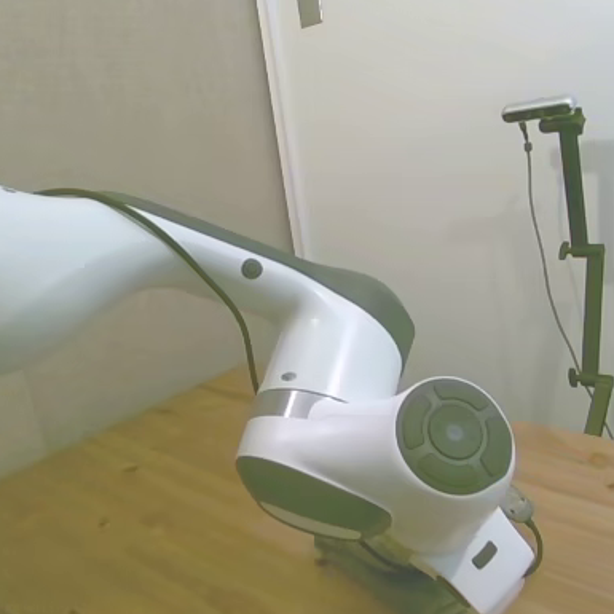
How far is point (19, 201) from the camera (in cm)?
34.5
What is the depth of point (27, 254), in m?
0.33
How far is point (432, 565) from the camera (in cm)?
45.5
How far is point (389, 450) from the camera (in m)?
0.36
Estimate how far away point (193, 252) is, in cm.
40.4
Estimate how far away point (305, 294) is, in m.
0.44
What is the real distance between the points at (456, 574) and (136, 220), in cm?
33.3
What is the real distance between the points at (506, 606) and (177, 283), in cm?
35.1
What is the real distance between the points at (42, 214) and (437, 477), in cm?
26.3
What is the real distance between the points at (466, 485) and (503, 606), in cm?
19.6
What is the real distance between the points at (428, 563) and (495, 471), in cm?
14.4
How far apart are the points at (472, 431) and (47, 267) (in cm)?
25.2
